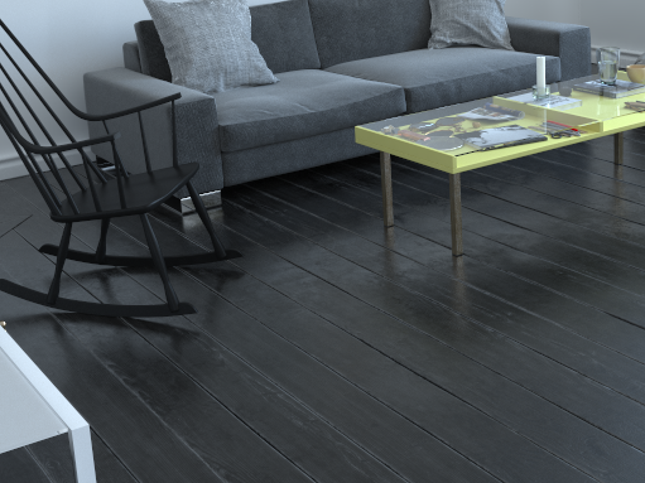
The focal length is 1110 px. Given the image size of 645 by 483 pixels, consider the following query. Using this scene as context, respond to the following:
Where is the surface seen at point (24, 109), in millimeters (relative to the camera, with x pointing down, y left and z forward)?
(-646, 1457, 5350)

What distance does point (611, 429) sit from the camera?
2839 mm

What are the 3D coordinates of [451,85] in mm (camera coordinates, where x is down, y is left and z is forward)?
(-737, -606, 5210)

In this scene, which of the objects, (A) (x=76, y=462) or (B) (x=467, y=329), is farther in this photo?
(B) (x=467, y=329)

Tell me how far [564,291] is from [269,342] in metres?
0.98

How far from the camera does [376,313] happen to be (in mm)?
3591

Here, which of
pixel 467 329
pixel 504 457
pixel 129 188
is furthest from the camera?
pixel 129 188

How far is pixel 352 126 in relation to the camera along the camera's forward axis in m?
5.02

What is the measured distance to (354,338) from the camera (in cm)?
342

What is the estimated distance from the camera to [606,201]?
177 inches

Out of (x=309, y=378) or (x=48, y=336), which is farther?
(x=48, y=336)

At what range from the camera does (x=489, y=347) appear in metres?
3.31

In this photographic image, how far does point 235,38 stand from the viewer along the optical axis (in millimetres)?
5112

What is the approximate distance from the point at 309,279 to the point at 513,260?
2.35 feet

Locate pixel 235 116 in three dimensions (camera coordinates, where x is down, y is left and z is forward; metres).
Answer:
(-0.53, 0.37, 4.71)

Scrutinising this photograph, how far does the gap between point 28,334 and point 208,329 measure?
0.59m

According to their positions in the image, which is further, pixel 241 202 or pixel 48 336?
pixel 241 202

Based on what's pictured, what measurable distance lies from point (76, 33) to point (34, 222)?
3.83 feet

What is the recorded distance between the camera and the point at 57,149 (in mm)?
3507

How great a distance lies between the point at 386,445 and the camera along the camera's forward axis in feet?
9.26

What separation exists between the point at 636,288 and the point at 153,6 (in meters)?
2.58

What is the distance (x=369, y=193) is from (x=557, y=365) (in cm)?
176

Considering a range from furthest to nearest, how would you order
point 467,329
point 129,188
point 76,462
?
1. point 129,188
2. point 467,329
3. point 76,462
